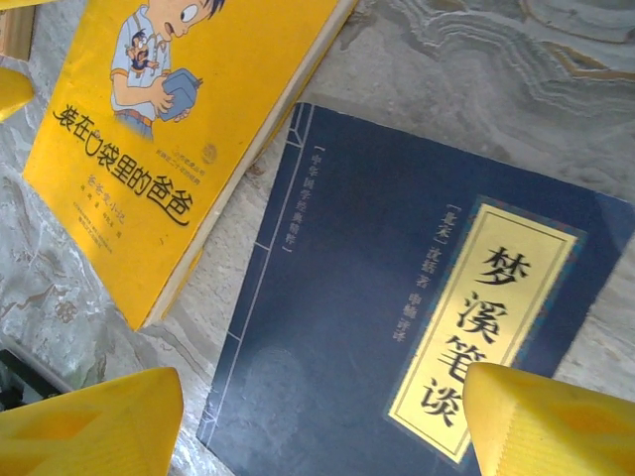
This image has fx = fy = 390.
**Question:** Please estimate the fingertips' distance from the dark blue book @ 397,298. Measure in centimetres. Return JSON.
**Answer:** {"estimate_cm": 7}

